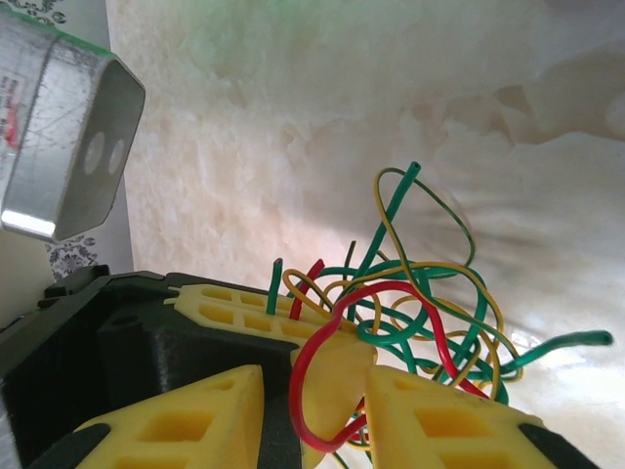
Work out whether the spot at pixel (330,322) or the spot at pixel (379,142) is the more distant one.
The spot at pixel (379,142)
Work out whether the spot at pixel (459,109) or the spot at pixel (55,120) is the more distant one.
The spot at pixel (459,109)
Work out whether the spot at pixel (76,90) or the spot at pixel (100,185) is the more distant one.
The spot at pixel (100,185)
